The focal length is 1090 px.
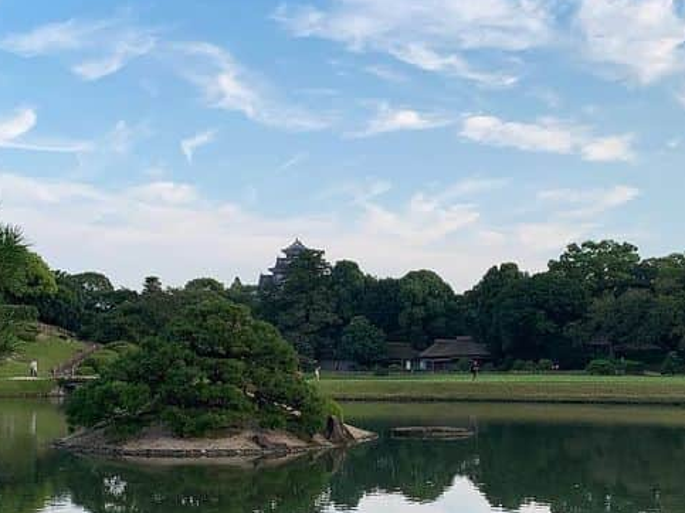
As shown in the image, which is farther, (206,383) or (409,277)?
(409,277)

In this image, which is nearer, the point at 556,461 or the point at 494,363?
the point at 556,461

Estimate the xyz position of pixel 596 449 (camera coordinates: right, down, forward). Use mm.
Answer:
(5984, 4590, 25694)

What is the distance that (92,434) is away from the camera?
2684 cm

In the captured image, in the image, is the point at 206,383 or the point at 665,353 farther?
the point at 665,353

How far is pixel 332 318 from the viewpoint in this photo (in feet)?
221

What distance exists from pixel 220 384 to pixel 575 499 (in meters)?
10.7

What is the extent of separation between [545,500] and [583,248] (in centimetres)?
5136

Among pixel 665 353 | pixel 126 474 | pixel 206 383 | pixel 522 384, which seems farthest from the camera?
pixel 665 353

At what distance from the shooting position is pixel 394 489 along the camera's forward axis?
19471mm

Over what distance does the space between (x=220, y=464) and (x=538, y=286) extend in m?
41.6

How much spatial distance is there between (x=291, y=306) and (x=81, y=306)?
16.7m

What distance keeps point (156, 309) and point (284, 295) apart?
8110 millimetres

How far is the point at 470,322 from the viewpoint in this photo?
222ft

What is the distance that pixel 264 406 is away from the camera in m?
27.4

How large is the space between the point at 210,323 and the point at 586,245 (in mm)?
44923

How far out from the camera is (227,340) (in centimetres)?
2682

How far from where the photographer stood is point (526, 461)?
23546mm

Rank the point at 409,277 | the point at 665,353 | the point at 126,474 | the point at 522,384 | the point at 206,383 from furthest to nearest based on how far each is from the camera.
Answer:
the point at 409,277, the point at 665,353, the point at 522,384, the point at 206,383, the point at 126,474

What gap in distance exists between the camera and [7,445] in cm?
2674

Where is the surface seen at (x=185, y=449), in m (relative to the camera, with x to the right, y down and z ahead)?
(-3.66, 4.51, 24.96)

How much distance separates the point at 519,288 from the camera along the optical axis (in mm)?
62876

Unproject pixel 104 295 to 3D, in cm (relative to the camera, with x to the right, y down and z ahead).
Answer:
(-1713, 284, 7752)
